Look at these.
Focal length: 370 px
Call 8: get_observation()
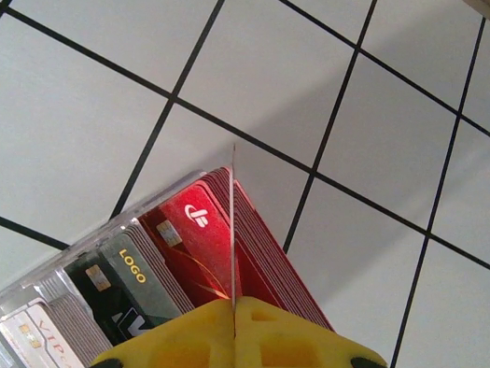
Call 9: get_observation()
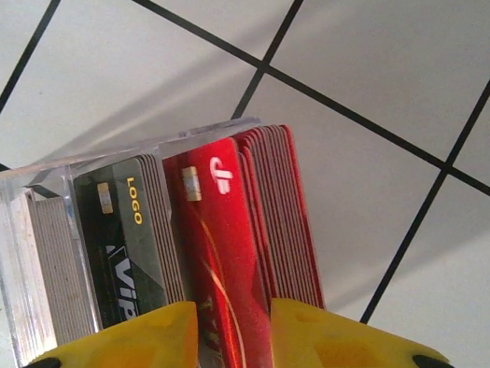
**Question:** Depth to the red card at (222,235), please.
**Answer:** 0.106 m

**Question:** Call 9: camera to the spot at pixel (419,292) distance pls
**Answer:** 0.181 m

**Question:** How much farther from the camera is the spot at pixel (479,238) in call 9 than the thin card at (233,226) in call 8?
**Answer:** 0.058 m

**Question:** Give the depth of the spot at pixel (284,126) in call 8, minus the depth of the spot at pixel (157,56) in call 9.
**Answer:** 0.068 m

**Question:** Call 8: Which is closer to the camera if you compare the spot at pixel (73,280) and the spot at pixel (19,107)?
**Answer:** the spot at pixel (73,280)

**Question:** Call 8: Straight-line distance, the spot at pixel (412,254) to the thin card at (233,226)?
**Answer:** 0.184 m

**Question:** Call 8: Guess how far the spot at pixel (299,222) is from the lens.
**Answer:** 0.233 m

